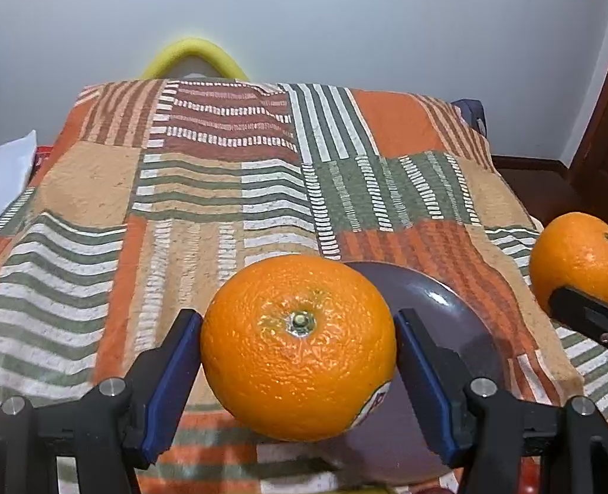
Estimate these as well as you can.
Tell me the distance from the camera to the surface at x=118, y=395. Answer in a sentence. I'd estimate 6.9cm.
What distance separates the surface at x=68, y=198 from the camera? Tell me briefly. Around 32.0cm.
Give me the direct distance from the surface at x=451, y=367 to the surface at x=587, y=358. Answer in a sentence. It comes to 32.9cm.
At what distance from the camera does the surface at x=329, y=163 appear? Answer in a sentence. That's 45.4cm.
